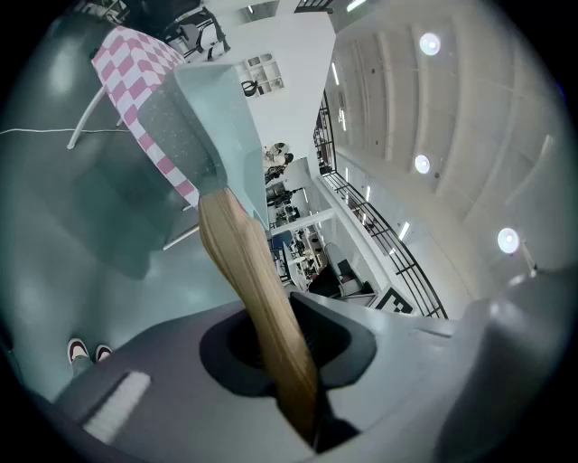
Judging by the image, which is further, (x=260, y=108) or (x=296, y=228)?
(x=296, y=228)

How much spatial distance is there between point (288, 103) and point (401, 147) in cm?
534.7

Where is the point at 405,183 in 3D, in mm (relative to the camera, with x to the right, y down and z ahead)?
(5296, -2093, 4718)

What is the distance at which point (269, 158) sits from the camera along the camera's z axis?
347.5 centimetres

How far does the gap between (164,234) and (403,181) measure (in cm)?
771.6

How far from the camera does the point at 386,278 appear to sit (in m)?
2.786

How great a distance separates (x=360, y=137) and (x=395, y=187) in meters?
3.827

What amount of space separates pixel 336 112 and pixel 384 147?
4.029m

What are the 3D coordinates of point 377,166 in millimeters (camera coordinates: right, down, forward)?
(4716, -3302, 5948)

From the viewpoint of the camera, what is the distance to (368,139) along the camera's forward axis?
6.001m

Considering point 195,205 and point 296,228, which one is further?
point 296,228

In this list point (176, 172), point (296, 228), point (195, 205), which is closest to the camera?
point (176, 172)

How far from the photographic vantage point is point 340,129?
7.577m

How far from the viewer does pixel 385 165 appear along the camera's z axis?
5.640 metres

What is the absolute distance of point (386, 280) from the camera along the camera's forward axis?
2795 millimetres

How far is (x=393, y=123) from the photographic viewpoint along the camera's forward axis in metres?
4.142

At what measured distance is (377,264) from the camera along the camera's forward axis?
3.108 metres
